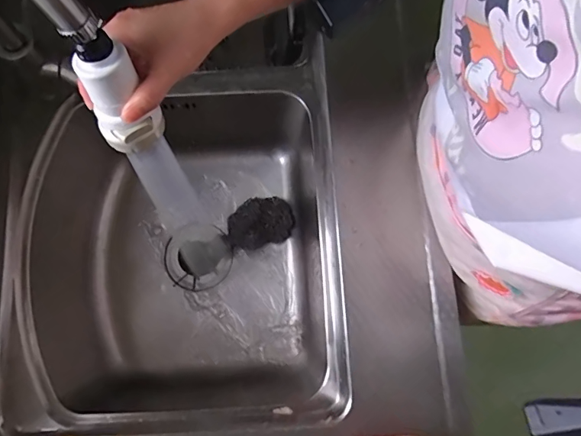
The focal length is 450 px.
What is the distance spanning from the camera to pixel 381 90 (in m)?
0.749

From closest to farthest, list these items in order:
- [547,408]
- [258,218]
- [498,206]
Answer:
[498,206] < [547,408] < [258,218]

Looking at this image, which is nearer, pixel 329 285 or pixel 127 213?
pixel 329 285

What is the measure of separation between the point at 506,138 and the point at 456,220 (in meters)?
0.165

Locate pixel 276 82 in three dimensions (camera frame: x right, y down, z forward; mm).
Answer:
(-19, -182, 602)

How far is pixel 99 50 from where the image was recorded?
0.308 m

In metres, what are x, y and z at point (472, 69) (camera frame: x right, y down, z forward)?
(0.121, -0.099, 0.306)

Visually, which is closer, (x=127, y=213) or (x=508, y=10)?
(x=508, y=10)

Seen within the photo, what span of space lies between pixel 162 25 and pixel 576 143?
288mm

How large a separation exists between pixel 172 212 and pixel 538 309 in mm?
519

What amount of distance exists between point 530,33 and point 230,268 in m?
0.566

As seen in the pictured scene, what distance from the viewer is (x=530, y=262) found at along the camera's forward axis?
352 mm

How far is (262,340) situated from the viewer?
70.4 cm

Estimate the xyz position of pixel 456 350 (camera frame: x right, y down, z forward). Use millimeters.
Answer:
(184, 148, 516)

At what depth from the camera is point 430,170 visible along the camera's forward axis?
469 millimetres

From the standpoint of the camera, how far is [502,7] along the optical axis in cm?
25.3

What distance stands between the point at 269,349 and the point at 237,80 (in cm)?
40.2

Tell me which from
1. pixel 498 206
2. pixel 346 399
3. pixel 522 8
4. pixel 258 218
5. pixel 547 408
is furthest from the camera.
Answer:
pixel 258 218

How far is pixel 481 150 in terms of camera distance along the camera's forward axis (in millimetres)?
309

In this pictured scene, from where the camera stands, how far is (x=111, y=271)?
73.0 centimetres

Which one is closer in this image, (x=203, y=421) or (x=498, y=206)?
(x=498, y=206)

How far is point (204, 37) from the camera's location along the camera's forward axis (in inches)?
13.86

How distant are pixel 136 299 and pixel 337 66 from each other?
1.697 ft
